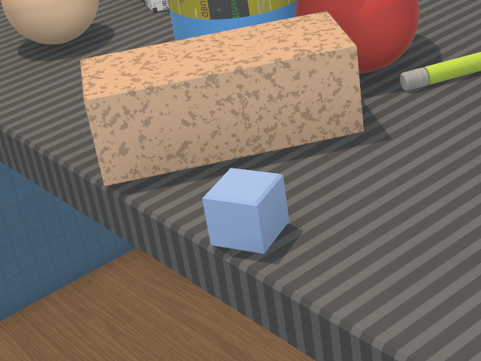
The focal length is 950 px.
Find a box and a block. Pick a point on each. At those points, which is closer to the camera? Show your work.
Box: at (222, 96), depth: about 46.5 cm
Block: at (246, 210), depth: about 39.5 cm
Depths: 39.5 < 46.5
Answer: block
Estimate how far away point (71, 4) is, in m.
0.633
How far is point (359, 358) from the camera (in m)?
0.357
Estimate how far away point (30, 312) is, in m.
1.596
